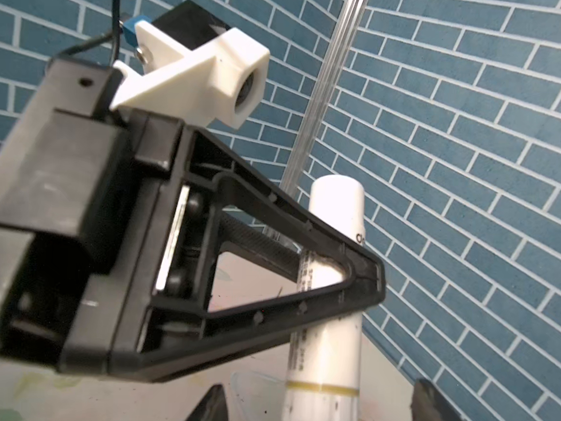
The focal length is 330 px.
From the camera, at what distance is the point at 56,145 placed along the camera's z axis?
0.07m

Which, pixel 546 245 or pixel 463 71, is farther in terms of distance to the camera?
pixel 463 71

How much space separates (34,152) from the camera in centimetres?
7.3

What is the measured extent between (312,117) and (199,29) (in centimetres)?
65.3

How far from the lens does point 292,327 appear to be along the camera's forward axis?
0.10 metres

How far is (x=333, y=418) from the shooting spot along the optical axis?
96mm

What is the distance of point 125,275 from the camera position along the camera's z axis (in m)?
0.08

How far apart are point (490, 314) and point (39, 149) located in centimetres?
59.0

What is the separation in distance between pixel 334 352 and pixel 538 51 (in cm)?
57.5

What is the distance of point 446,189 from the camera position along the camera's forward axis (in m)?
0.55

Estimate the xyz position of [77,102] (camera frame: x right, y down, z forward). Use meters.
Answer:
(-0.046, -0.023, 0.081)

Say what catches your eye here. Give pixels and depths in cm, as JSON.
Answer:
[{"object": "white glue stick", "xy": [333, 349], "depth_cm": 10.3}]

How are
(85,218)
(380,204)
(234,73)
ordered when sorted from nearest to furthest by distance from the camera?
(85,218) → (234,73) → (380,204)

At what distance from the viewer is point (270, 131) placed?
752 mm

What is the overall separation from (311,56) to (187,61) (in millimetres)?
653

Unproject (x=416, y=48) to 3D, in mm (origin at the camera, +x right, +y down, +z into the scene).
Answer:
(264, -291, 605)

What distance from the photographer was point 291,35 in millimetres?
673

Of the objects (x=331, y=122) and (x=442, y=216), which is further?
(x=331, y=122)
